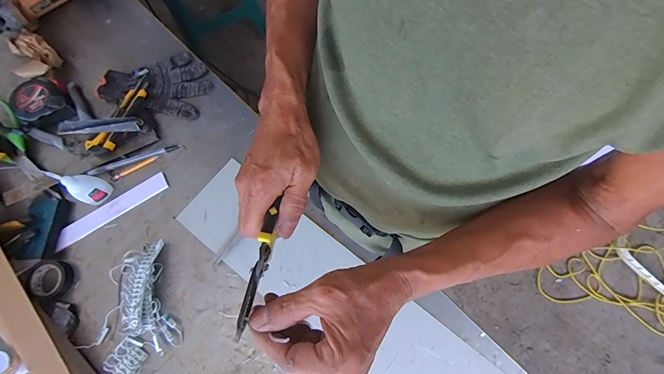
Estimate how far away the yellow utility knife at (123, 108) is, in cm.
57.0
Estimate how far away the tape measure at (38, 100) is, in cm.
57.3
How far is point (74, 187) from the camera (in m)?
0.487
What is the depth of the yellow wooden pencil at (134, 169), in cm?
56.3
